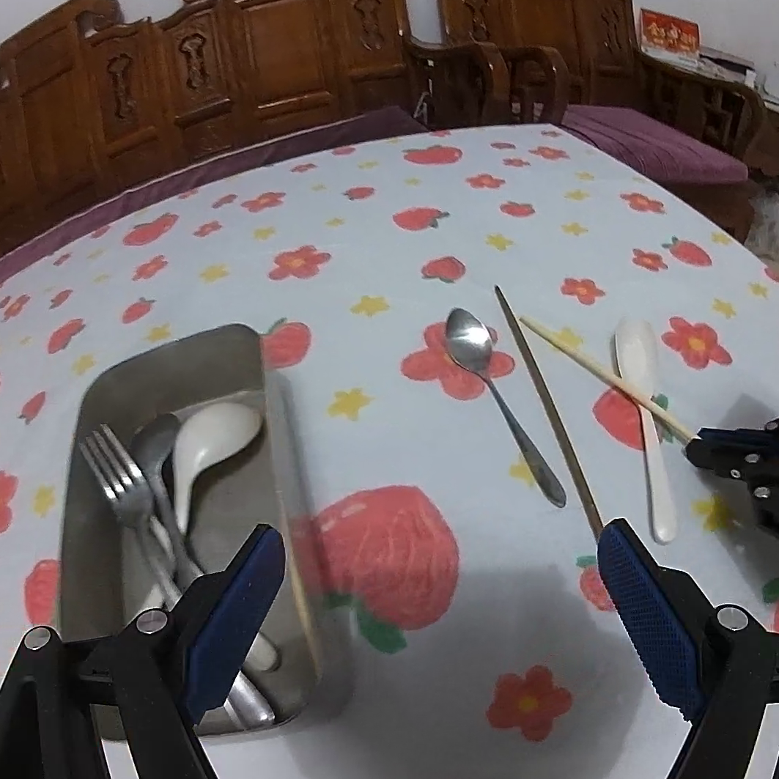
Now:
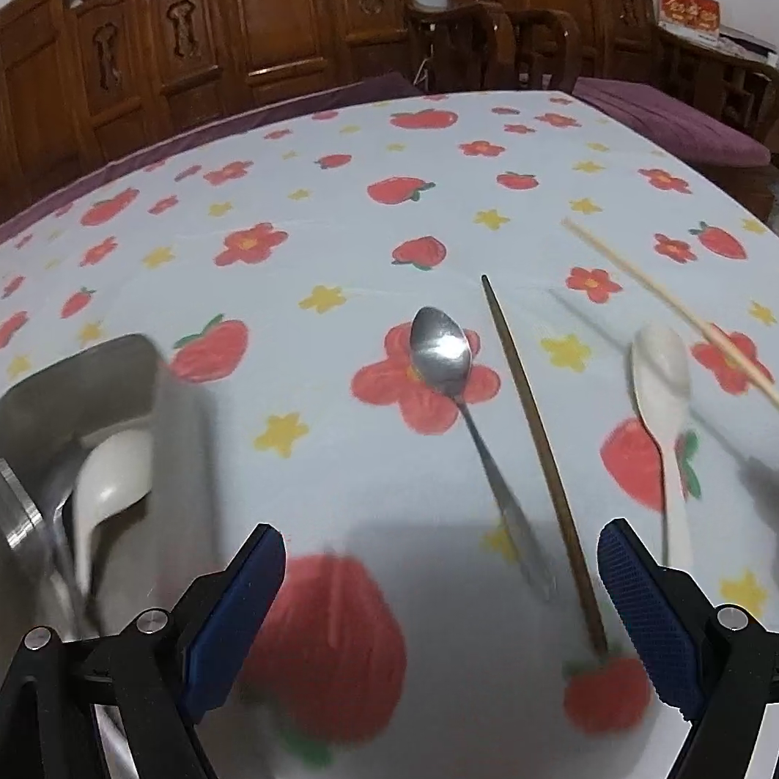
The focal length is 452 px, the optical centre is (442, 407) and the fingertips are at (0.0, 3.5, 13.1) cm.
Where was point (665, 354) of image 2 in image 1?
[640, 341]
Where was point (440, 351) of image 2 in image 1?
[468, 339]
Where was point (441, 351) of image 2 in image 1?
[469, 339]
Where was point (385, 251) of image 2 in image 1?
[415, 268]
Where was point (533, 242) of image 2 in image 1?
[533, 259]
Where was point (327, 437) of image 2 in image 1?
[386, 405]
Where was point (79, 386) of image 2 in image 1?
[168, 370]
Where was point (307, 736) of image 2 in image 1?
[382, 626]
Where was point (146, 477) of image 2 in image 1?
[240, 437]
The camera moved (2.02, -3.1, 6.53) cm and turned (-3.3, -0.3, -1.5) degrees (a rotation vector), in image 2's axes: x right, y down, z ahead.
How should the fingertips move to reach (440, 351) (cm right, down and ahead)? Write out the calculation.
Same point in image 1: (468, 339)
Lens distortion: small
Without the rotation = (468, 339) rotated by (3.3, 0.3, 1.5) degrees = (473, 313)
Disparity in y = 313 - 351 = -38 px
Pixels from centre = 313 - 407 = -94 px
Depth = (focal length × move down - pixels from centre × move ahead) / disparity = (452 × (-3.1) - (-94) × 6.53) / (-38) = (-1401.2 - (-613.82)) / (-38) = -787.38 / (-38) = 20.7 cm
Right of the camera = (x - centre x) × depth / focal length = (440 - 442) × 20.7 / 452 = -0.1 cm
Down from the camera = (y - centre y) × depth / focal length = (351 - 407) × 20.7 / 452 = -2.6 cm
From the fingertips = (right, down, depth) - fingertips = (-0.1, -2.6, 20.7) - (0.0, 3.5, 13.1) = (-0.1, -6.1, 7.6) cm
Between the fingers? no
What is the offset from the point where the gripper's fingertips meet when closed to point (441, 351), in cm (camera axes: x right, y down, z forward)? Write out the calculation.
Same point in image 1: (469, 339)
Lens distortion: small
Without the rotation = (469, 339) rotated by (3.3, 0.3, 1.5) degrees = (474, 313)
Disparity in y = 313 - 351 = -38 px
Pixels from centre = 313 - 407 = -94 px
Depth = (focal length × move down - pixels from centre × move ahead) / disparity = (452 × (-3.1) - (-94) × 6.53) / (-38) = (-1401.2 - (-613.82)) / (-38) = -787.38 / (-38) = 20.7 cm
Right of the camera = (x - centre x) × depth / focal length = (441 - 442) × 20.7 / 452 = 0.0 cm
Down from the camera = (y - centre y) × depth / focal length = (351 - 407) × 20.7 / 452 = -2.6 cm
From the fingertips = (right, down, depth) - fingertips = (0.0, -2.6, 20.7) - (0.0, 3.5, 13.1) = (0.0, -6.1, 7.6) cm
Between the fingers? no
